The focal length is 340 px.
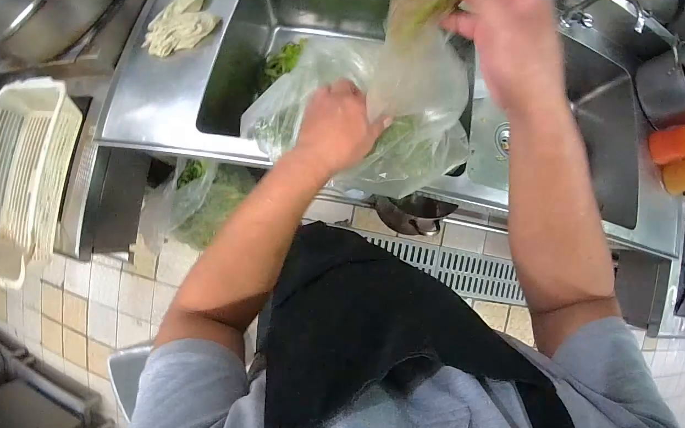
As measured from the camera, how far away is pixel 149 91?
0.58 m

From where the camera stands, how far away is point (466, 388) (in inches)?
7.51

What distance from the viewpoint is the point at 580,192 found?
0.748ft

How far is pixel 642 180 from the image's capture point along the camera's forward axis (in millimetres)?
609

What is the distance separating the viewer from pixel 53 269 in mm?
1275

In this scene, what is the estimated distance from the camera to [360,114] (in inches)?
14.88

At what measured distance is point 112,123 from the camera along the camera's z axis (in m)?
0.57

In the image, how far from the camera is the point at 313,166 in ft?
1.16

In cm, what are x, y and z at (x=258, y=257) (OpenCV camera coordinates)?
(-8.1, 4.2, 32.0)

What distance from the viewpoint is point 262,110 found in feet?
1.67
